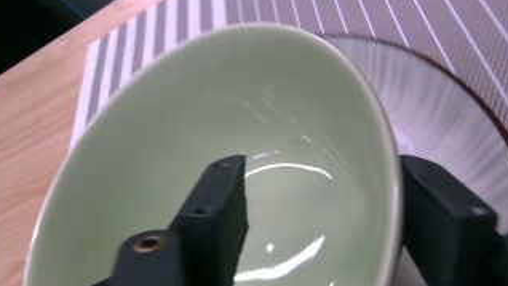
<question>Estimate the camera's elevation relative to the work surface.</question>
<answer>~0.137 m</answer>
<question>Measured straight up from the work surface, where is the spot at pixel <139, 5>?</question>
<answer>~0.000 m</answer>
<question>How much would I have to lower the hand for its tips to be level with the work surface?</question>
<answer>~0.039 m</answer>
